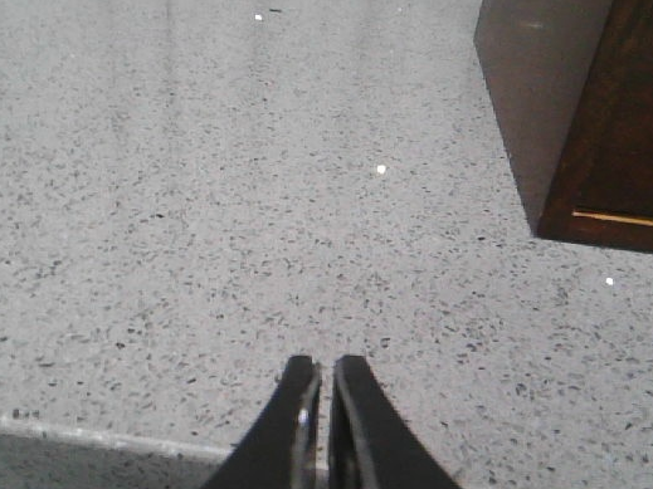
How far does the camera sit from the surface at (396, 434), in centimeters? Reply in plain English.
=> The estimated depth of the surface at (396, 434) from the camera is 8.2 cm.
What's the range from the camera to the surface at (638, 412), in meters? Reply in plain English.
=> In this image, the depth of the surface at (638, 412) is roughly 0.187 m.
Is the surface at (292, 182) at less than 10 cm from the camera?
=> no
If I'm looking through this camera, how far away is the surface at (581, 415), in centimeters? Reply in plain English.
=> Relative to the camera, the surface at (581, 415) sits at a depth of 18.4 cm.
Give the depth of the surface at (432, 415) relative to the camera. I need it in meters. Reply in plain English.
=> The distance from the camera to the surface at (432, 415) is 0.181 m.
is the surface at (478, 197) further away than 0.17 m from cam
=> yes
